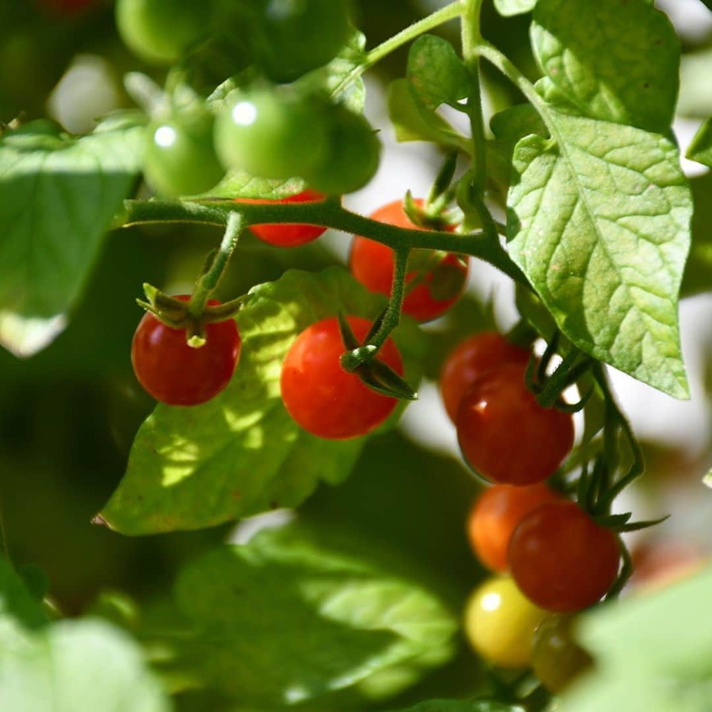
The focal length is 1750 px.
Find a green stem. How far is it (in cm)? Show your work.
Location: (325, 220)
Edge pixels: (128, 200), (518, 268)
Span in pixels = √((518 - 128)² + (268 - 200)²) = 396 px
Real span ≈ 8.3 cm
Distance = focal length × real span / span in pixels = 1750 × 8.3 / 396 = 36.7 cm
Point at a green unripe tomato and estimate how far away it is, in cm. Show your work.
Location: (272, 134)
Edge pixels: (215, 130), (327, 136)
Span in pixels = √((327 - 215)² + (136 - 130)²) = 112 px
Real span ≈ 2.0 cm
Distance = focal length × real span / span in pixels = 1750 × 2.0 / 112 = 31.2 cm
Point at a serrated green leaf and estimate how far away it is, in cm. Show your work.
Location: (246, 423)
Edge pixels: (135, 534), (364, 288)
Span in pixels = √((364 - 135)² + (534 - 288)²) = 336 px
Real span ≈ 7.9 cm
Distance = focal length × real span / span in pixels = 1750 × 7.9 / 336 = 41.1 cm
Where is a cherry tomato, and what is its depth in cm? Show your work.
Location: (332, 384)
Edge pixels: (310, 326), (355, 436)
Span in pixels = √((355 - 310)² + (436 - 326)²) = 119 px
Real span ≈ 2.6 cm
Distance = focal length × real span / span in pixels = 1750 × 2.6 / 119 = 38.2 cm
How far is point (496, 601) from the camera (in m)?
0.45
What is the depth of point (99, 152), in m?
0.32
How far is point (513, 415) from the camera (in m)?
0.40
